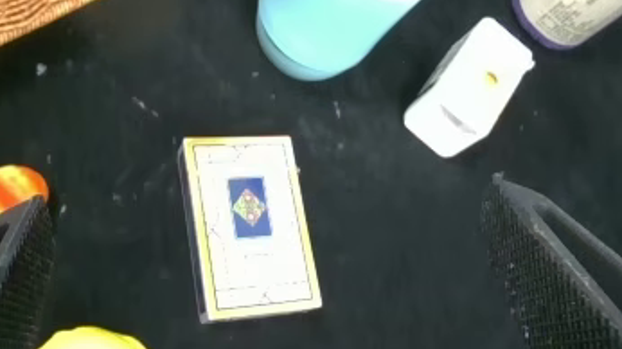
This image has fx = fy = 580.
Q1. I wonder if the surface at (612, 272) is further away from the camera than the surface at (137, 322). (yes/no)
A1. No

Q2. I wonder if the surface at (96, 218) is further away from the camera than the surface at (462, 288). (yes/no)
A2. No

Q3. I wonder if the surface at (132, 80) is further away from the camera than the surface at (99, 339). (yes/no)
A3. Yes

Q4. How far is it from the surface at (137, 322) over to the surface at (132, 80)? I need it in inches. No need to be exact. Number only.
A4. 5

Q5. Report the depth value at the surface at (279, 78). I need it in inches. No need to be exact. Number only.
A5. 14

